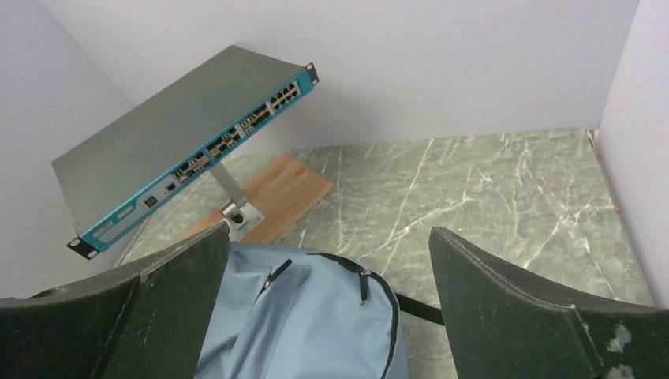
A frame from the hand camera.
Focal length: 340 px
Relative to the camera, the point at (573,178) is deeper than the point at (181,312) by 56 centimetres.
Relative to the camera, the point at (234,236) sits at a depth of 81 centimetres.
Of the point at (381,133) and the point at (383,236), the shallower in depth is the point at (383,236).
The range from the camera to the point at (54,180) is 80 centimetres.
